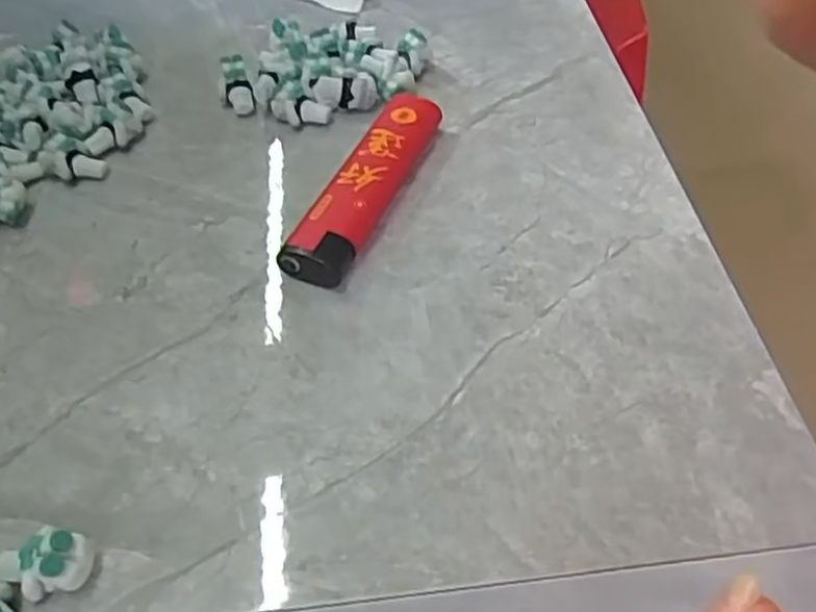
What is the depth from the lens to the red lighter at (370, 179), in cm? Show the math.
Opposite edges: (425, 97), (299, 280)
Physical size across the view ≈ 6.6 cm
Size in pixels = √((425 - 299)² + (280 - 97)²) = 222 px
Focal length ≈ 760 px
Depth = focal length × physical size / size in pixels = 760 × 6.6 / 222 = 22.6 cm
